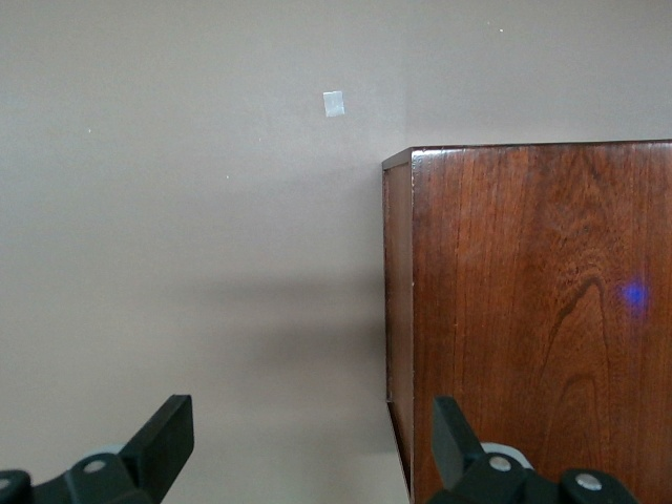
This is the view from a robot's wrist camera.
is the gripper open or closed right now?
It's open, with the two black fingers spread wide apart.
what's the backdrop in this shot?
It's a plain, pale greyish wall or similar flat surface with a few small marks on it.
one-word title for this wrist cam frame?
Woodgrain
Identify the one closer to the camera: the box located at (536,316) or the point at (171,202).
the box located at (536,316)
